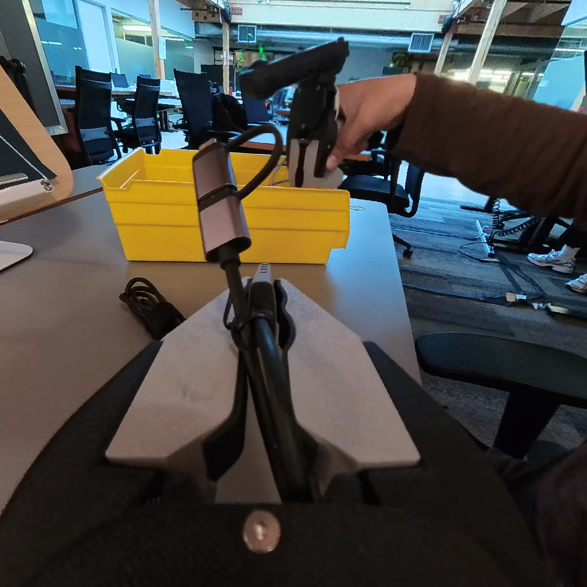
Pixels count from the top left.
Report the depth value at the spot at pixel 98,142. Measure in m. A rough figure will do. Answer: approximately 2.51 m
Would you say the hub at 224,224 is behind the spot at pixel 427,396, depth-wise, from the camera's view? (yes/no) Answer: yes
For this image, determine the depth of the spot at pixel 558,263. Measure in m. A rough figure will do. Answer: approximately 2.52 m
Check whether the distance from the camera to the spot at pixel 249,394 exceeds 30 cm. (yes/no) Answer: no
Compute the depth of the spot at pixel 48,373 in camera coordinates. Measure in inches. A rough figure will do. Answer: approximately 9 in
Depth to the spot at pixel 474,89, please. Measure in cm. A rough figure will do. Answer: approximately 39 cm
